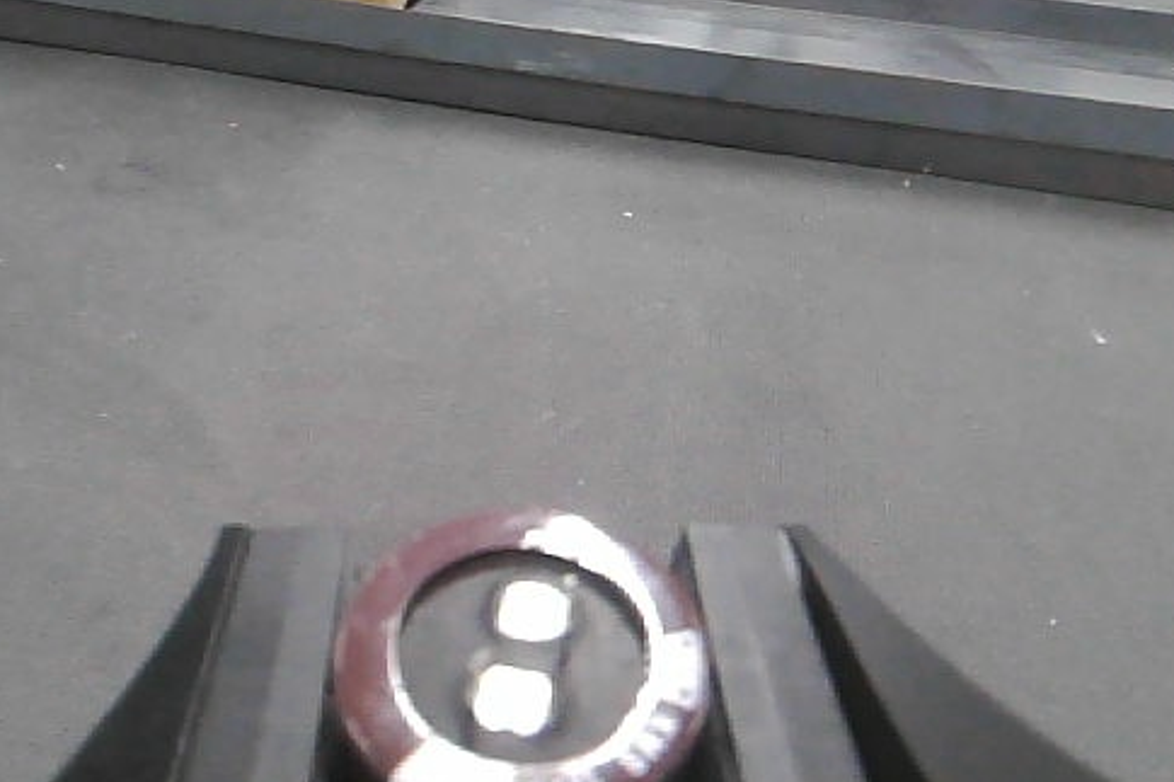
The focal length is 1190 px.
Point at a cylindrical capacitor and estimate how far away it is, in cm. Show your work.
Position in the image: (521, 662)
Edge pixels: (340, 710), (703, 710)
Size in pixels = 703 - 340 = 363 px
Real size ≈ 2.7 cm
Depth = focal length · real size / size in pixels = 1190 · 2.7 / 363 = 8.9 cm
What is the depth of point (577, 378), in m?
0.69
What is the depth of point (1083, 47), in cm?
107.2
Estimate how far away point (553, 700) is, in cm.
9.1
